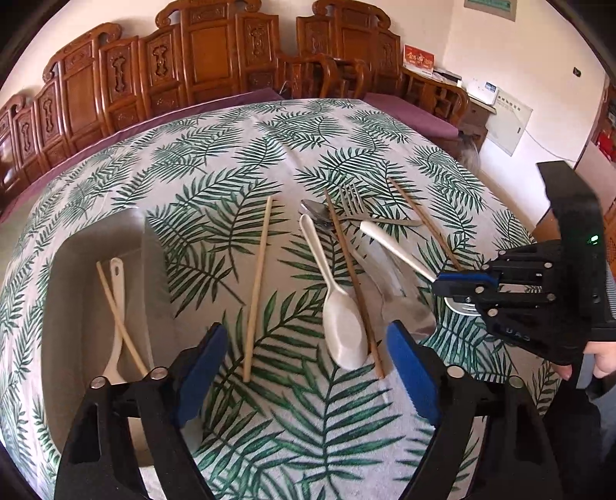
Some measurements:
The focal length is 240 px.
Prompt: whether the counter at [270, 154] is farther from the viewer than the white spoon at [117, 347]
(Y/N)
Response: Y

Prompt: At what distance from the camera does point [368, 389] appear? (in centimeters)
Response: 15.1

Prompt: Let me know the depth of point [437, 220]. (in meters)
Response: 0.270

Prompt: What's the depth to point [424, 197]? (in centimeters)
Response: 29.6

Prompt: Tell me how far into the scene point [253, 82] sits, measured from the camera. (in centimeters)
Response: 90.8

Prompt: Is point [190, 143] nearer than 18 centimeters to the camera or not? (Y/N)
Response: N

